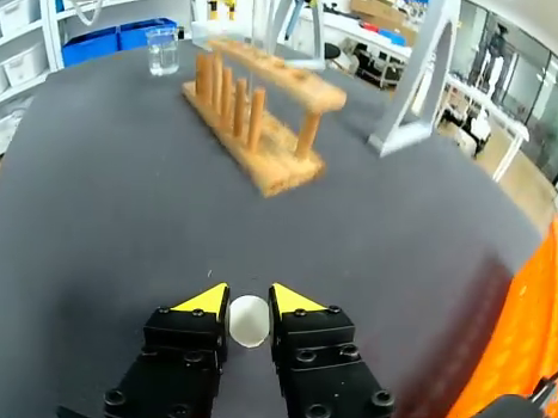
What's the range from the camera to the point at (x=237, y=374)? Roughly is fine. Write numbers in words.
twelve centimetres

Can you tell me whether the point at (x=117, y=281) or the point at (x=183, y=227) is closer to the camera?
the point at (x=117, y=281)

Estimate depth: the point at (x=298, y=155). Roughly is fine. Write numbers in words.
twenty-three centimetres

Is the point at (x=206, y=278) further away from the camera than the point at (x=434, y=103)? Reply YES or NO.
NO

